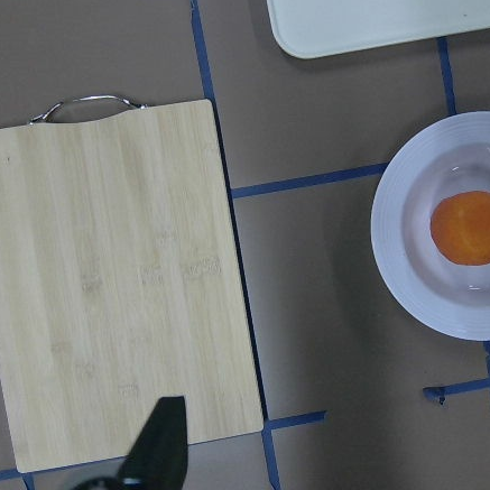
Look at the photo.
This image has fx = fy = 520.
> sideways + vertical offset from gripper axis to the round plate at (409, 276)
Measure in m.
You'd move 0.092 meters to the right and 0.034 meters down.
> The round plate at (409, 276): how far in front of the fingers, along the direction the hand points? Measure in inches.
Still 13.7 inches.
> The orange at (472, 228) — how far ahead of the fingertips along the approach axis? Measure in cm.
30.9 centimeters in the pointing direction.
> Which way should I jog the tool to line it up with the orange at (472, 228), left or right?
right
